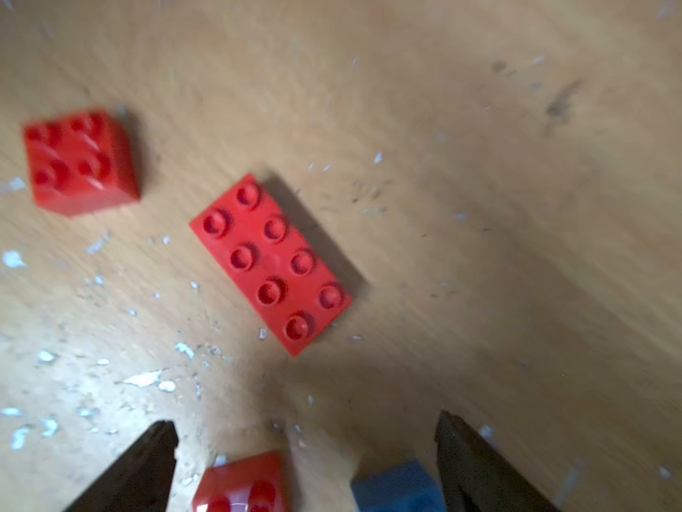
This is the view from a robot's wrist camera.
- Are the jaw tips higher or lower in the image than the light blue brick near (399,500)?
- higher
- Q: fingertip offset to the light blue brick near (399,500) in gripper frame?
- right: 3.7 cm, down: 3.8 cm, forward: 0.4 cm
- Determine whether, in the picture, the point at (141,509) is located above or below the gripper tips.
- below
